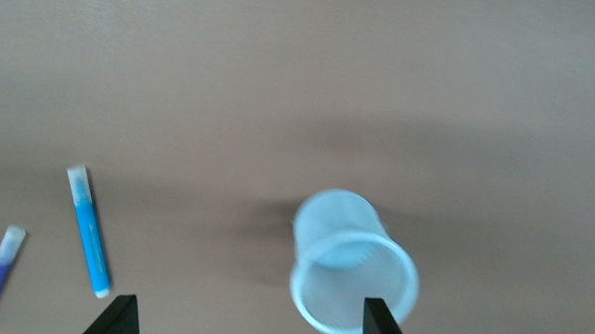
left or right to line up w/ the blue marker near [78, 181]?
Left

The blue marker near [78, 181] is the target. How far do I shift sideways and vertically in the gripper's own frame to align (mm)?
175mm left / 24mm up

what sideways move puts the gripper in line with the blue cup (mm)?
80mm right

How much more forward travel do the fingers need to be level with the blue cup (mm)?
203mm

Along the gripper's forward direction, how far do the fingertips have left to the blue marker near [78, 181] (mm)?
197mm

